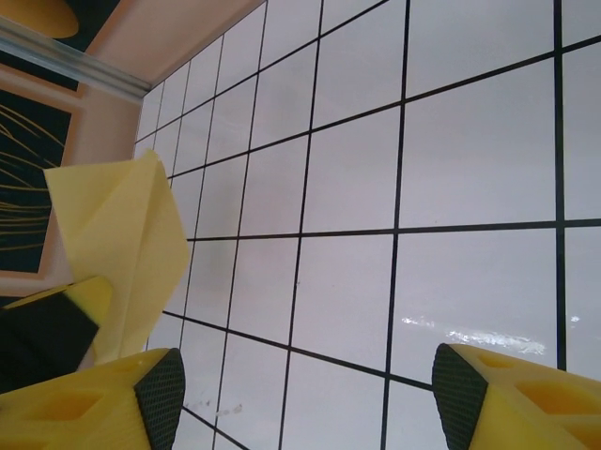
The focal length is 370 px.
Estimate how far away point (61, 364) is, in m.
0.236
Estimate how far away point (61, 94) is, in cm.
69.4
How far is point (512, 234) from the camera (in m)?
0.210
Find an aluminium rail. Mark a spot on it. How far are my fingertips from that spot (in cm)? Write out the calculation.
Where the fingertips would meet: at (308, 365), depth ≈ 9.3 cm
Aluminium rail: at (66, 52), depth ≈ 67.0 cm
Ahead = object depth − fingertip depth = 67.0 − 9.3 = 57.7 cm
Right of the fingertips ≈ -42.9 cm
Down from the fingertips ≈ -35.8 cm
Total distance = √(ahead² + right² + down²) = √(57.7² + (-42.9)² + (-35.8)²) = 80.3 cm
